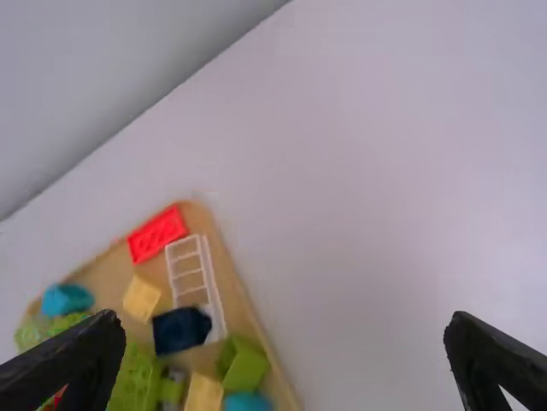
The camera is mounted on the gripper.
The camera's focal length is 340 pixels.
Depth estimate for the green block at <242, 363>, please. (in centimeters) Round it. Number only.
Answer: 27
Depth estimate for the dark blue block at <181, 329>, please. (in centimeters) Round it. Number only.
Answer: 26
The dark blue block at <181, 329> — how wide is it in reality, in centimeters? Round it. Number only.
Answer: 3
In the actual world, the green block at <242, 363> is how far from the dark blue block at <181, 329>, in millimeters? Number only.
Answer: 56
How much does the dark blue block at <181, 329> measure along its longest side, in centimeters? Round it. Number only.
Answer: 5
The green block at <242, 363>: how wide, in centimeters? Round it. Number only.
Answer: 4
